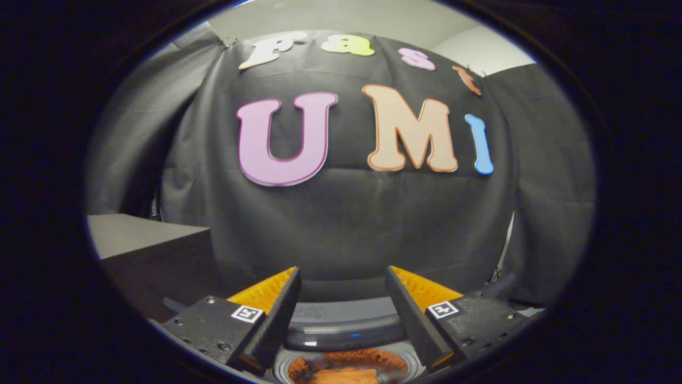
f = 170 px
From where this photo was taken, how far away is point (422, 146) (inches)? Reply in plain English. Seen from the camera, point (422, 146) lies at a depth of 17.2in.
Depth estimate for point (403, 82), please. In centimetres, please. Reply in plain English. In this image, the depth of point (403, 82) is roughly 43.3cm.
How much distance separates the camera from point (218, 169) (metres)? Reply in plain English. Along the camera's viewing axis, point (218, 169) is 0.381m out.
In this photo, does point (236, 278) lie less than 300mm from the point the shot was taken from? No.
